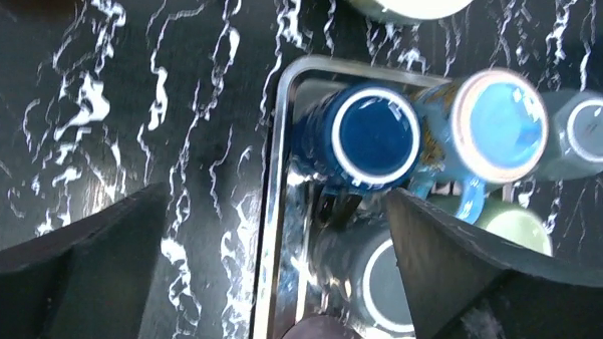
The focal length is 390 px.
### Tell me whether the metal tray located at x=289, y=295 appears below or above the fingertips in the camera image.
below

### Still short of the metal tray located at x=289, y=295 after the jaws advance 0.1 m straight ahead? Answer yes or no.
no

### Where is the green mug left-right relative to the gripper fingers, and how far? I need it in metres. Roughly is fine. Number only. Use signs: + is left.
-0.18

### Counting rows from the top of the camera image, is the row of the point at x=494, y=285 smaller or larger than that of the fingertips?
larger

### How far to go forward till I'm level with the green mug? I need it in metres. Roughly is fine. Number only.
0.07

